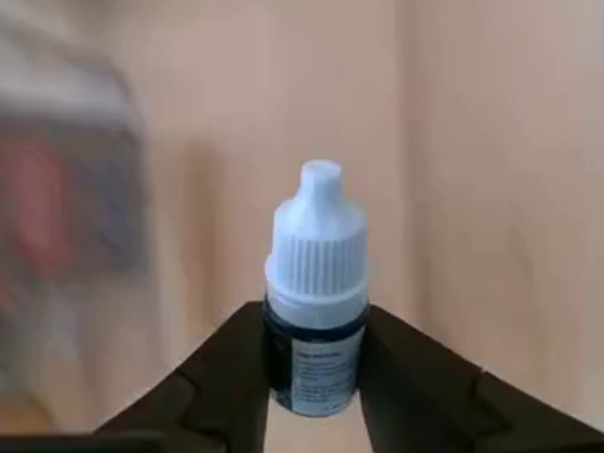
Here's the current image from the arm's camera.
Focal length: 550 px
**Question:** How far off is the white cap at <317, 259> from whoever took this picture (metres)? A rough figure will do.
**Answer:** 0.08

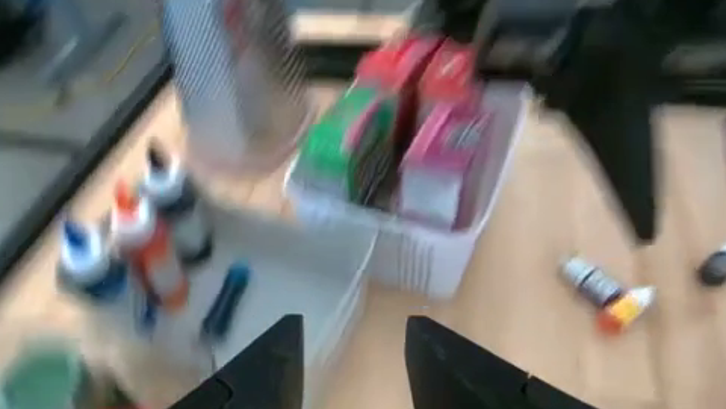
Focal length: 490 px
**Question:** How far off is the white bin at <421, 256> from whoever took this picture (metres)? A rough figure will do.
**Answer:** 0.34

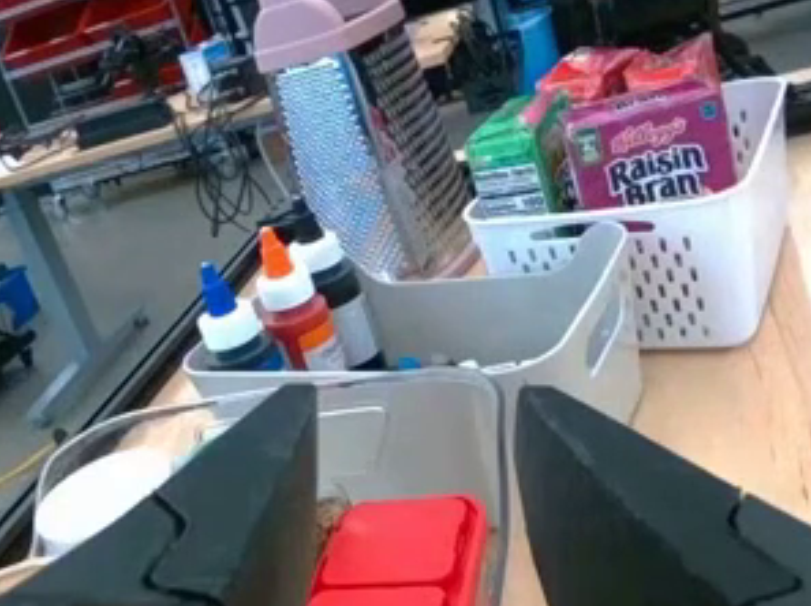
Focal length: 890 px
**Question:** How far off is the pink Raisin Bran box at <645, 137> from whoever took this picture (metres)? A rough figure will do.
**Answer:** 0.43

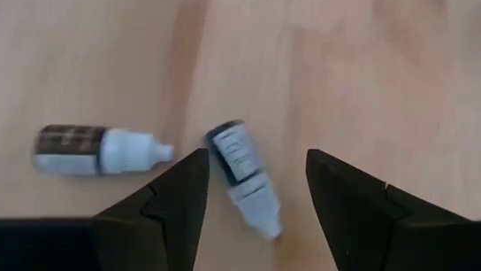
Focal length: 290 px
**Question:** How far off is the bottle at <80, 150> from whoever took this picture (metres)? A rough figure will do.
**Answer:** 0.11

